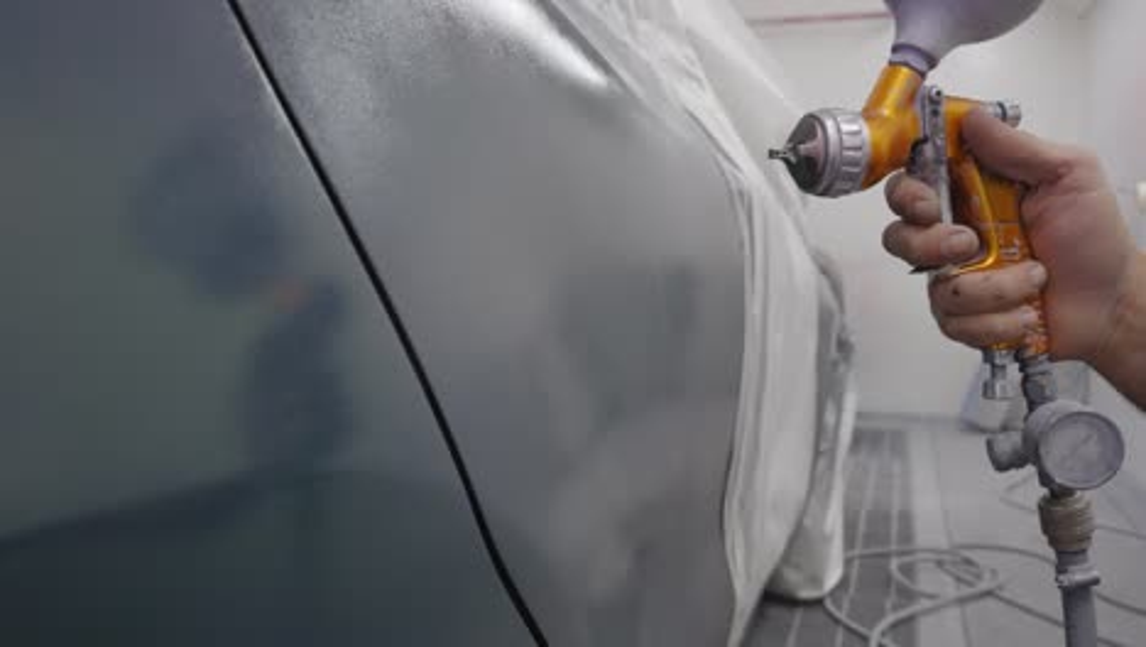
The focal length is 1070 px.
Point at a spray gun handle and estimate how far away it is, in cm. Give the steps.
Position in the image: (975, 214)
Endpoints: (939, 89), (1012, 395)
Size in the image = sqrt((1012 - 939)^2 + (395 - 89)^2) = 315 px
Real size ≈ 14.0 cm
Depth = focal length * real size / size in the image = 1070 * 14.0 / 315 = 47.6 cm
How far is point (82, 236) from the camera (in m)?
0.24
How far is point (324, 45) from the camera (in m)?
0.26
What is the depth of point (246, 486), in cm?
24.9
